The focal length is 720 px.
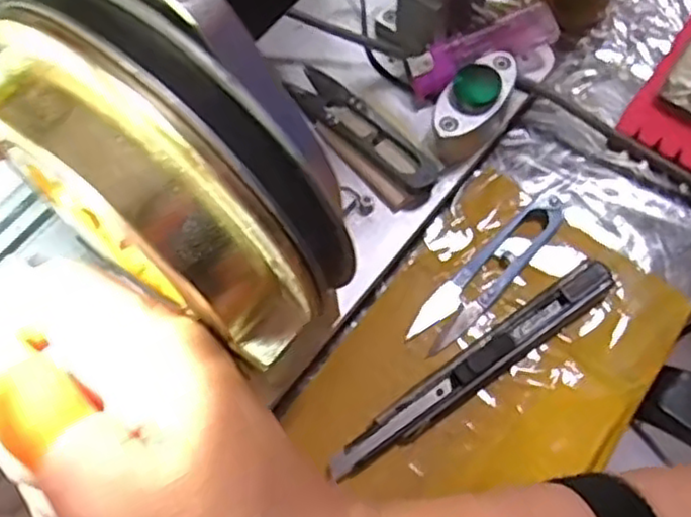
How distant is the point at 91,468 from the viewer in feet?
0.566

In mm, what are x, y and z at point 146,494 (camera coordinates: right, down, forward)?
(-47, 56, 172)

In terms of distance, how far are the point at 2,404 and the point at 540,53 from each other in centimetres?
32.4

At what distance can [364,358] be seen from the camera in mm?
344

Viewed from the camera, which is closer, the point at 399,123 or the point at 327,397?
the point at 327,397

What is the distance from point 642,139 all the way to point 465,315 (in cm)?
13.7

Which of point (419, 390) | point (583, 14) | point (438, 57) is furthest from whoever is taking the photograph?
point (583, 14)

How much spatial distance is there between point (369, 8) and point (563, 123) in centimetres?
12.6

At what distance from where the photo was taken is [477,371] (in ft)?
1.060

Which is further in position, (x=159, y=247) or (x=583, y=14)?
(x=583, y=14)

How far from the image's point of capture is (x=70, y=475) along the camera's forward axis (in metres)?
0.172

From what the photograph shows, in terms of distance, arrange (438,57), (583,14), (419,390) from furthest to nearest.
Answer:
(583,14)
(438,57)
(419,390)

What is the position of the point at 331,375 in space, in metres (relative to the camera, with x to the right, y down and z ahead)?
(-0.006, 0.055, 0.341)

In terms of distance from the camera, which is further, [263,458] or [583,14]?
[583,14]

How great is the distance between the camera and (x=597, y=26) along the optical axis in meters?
0.431

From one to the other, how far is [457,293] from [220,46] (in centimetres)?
20.8

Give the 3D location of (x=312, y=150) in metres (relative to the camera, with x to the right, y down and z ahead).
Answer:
(-0.009, -0.029, 0.193)

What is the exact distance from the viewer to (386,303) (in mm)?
357

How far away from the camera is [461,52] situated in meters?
0.370

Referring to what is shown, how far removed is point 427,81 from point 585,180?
10.0 cm

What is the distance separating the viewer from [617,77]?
41.2cm

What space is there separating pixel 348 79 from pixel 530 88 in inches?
3.84

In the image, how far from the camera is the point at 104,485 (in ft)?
0.561
